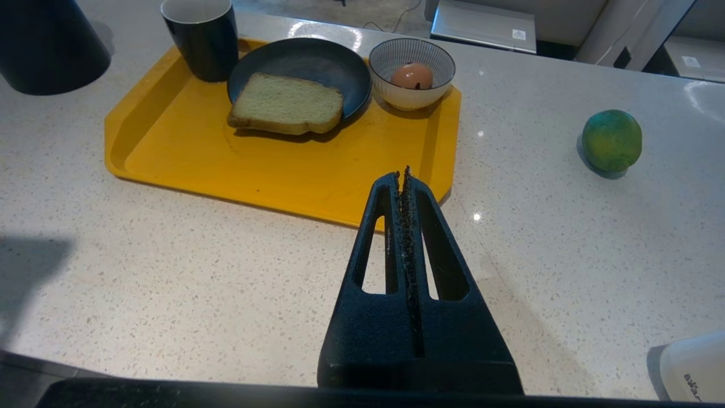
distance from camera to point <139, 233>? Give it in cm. That's 38.8 cm.
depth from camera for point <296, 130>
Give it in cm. The camera is 44.8 cm from point <296, 130>.
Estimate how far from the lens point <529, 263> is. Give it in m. It's about 0.387 m away.
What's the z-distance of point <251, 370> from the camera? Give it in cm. 31.8 cm, roughly.
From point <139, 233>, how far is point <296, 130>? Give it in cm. About 21.0 cm, straight-line.
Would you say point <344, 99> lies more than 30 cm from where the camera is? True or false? True.
